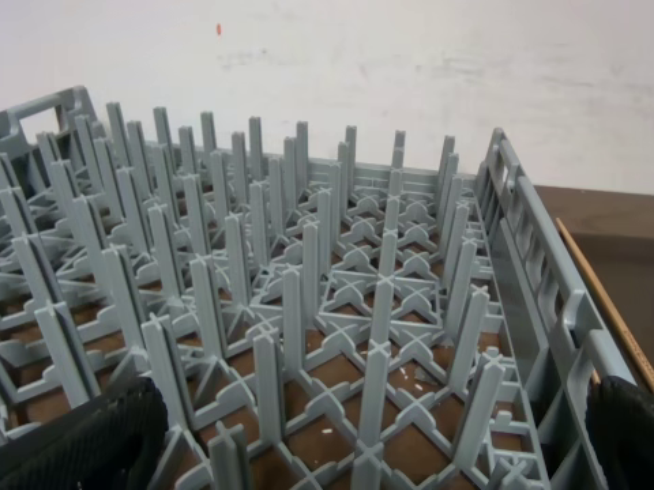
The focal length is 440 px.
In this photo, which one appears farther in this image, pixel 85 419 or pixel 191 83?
pixel 191 83

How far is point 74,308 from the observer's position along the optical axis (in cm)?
35.2

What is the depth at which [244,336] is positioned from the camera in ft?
1.080

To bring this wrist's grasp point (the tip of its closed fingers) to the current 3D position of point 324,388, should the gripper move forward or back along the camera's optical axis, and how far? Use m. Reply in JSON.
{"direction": "forward", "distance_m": 0.173}

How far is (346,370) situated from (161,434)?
215 millimetres

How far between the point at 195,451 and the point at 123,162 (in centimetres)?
35.6

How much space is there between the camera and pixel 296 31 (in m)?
0.535

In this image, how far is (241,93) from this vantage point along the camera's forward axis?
0.578 meters

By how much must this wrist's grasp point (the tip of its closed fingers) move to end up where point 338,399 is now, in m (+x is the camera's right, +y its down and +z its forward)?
(-0.001, 0.062, 0.179)

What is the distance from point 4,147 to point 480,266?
1.502 ft

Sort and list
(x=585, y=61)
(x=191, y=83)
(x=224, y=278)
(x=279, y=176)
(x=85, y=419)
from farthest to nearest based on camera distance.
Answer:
(x=191, y=83), (x=585, y=61), (x=279, y=176), (x=224, y=278), (x=85, y=419)

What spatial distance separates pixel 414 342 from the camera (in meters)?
0.300

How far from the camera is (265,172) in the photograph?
1.789ft

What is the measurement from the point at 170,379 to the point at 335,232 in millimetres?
216

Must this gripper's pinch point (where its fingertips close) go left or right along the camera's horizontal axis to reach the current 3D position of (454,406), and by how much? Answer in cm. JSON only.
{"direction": "right", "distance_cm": 7.3}

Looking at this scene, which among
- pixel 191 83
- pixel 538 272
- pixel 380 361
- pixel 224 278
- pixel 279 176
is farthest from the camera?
pixel 191 83

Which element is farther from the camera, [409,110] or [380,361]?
[409,110]

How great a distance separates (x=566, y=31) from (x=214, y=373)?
1.720 ft

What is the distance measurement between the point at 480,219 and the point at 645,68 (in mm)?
291

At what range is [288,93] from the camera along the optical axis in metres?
0.571

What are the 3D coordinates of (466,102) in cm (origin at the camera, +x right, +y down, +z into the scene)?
(17.7, -18.1, 54.6)

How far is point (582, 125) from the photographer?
1.766 ft

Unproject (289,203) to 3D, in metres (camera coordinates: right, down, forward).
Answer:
(-0.038, -0.043, 0.471)

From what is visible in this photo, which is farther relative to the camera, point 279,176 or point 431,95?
point 431,95

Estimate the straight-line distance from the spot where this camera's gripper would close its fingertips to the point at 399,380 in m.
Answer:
0.212

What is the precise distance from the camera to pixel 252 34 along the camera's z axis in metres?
0.544

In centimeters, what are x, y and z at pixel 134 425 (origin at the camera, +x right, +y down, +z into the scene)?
(-3.6, 3.4, 8.8)
